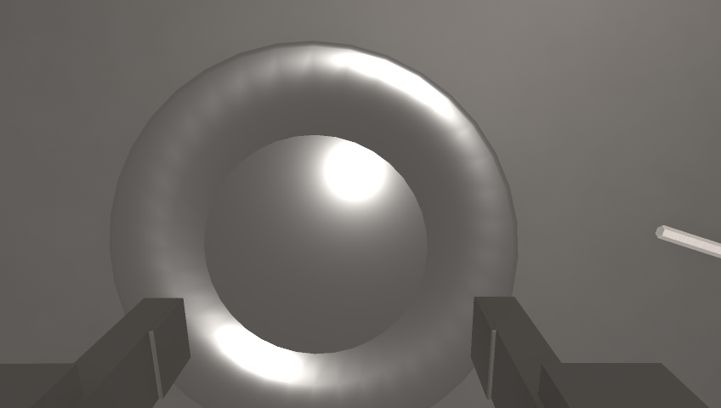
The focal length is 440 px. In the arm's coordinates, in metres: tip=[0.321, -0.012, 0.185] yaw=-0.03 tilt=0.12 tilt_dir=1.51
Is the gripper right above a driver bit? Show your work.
Driver bit: pixel (689, 240)
Spot straight below the gripper: (352, 216)
Offset right in the picture: about 0.206 m
Offset up in the picture: about -0.017 m
Picture right, in the arm's axes = (cos(yaw), sin(yaw)) = (cos(-0.03), sin(-0.03)) = (1.000, -0.030)
Picture up, in the arm's axes = (-sin(yaw), cos(yaw)) = (0.030, 1.000)
Move = offset right * picture right + offset up * picture up = 0.206 * (1.000, -0.030) + (-0.017) * (0.030, 1.000) = (0.205, -0.023) m
New position = tip + move = (0.321, -0.012) + (0.205, -0.023) = (0.526, -0.035) m
Distance to move = sqrt(0.205^2 + (-0.023)^2) = 0.206 m
Lined up (within 0.02 m)? 0.206 >= 0.02, so no
